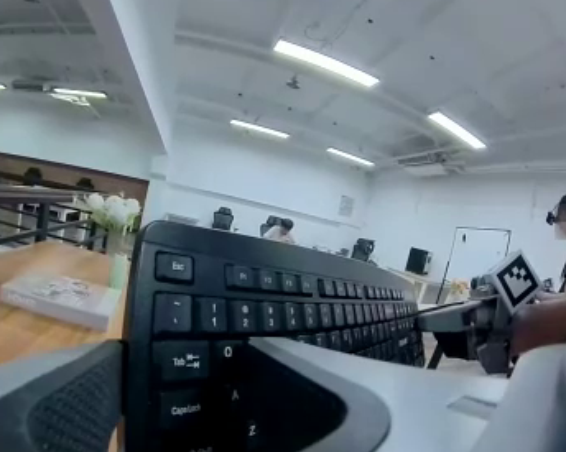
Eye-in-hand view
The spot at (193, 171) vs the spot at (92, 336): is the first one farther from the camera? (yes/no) Yes
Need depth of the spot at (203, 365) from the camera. 0.09 m
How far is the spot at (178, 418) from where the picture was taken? 0.08 m
